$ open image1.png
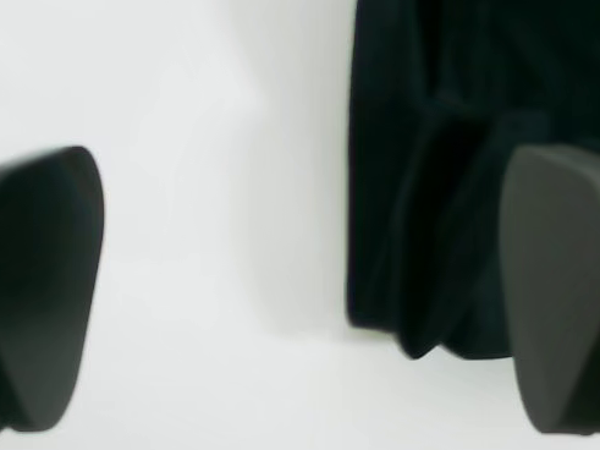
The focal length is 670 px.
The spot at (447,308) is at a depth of 8.0 inches.
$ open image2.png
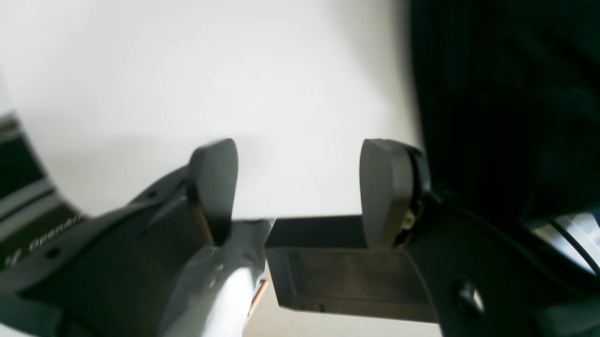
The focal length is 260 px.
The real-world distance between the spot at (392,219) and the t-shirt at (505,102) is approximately 5.0 inches.
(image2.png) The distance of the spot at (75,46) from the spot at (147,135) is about 3.3 inches.
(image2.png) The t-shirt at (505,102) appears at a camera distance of 5.8 inches.
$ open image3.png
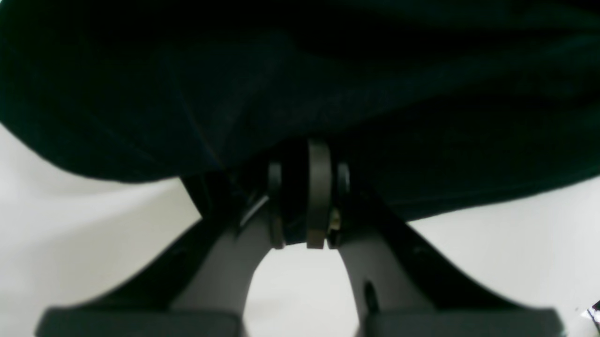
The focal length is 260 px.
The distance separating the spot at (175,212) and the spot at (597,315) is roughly 9.6 inches.
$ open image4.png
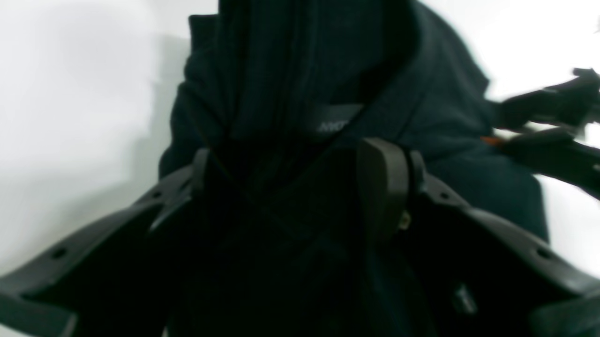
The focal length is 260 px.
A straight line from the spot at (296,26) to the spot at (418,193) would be 3.4 inches long.
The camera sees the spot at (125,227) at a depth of 2.4 inches.
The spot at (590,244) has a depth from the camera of 9.1 inches.
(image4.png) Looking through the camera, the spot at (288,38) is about 4.4 inches away.
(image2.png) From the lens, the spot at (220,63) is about 6.9 inches away.
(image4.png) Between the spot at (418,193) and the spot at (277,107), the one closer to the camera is the spot at (418,193).
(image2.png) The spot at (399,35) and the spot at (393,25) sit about 0.3 inches from each other.
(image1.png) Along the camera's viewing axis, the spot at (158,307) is 10.1 inches out.
